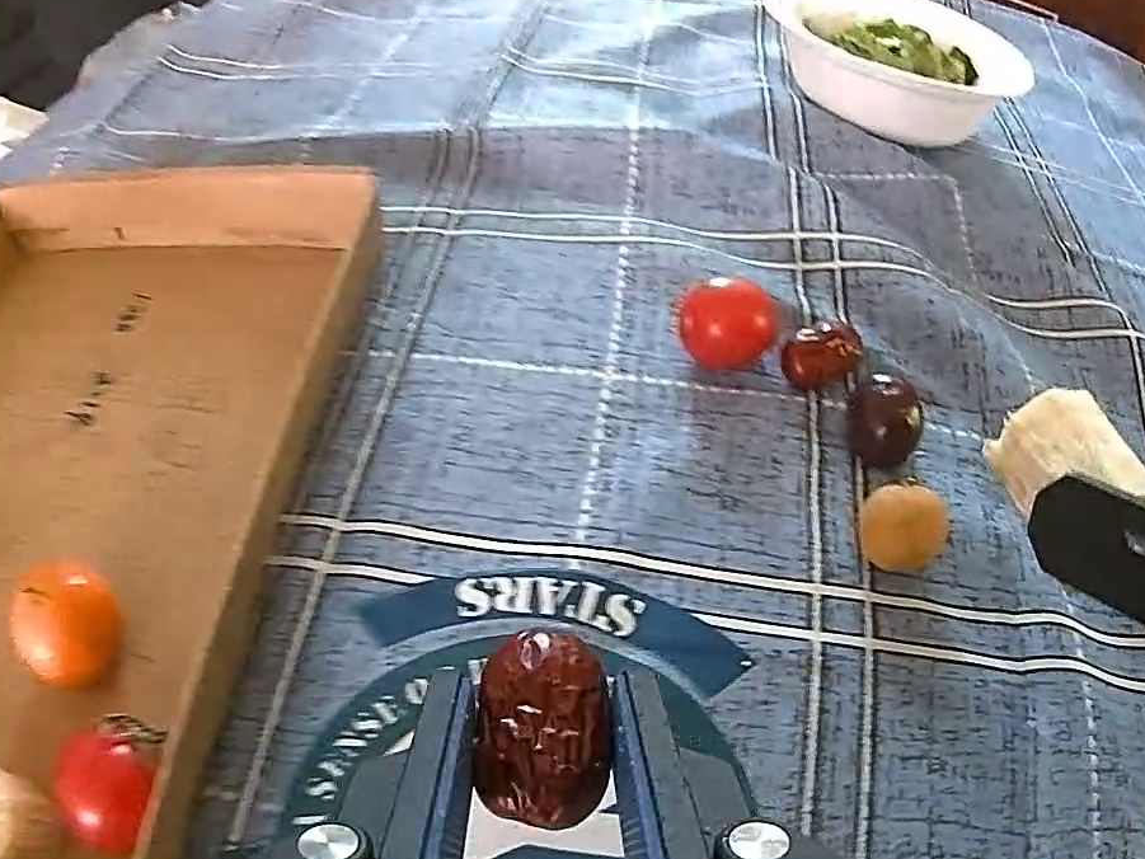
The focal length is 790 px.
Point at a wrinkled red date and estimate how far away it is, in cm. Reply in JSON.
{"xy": [540, 727], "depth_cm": 11.1}
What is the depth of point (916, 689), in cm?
19.3
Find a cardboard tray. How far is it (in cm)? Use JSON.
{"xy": [160, 367], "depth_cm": 26.3}
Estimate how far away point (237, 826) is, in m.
0.18
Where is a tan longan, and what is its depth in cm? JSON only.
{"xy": [900, 526], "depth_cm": 20.3}
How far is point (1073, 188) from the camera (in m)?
0.34
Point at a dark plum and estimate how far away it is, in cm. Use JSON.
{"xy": [885, 421], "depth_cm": 22.4}
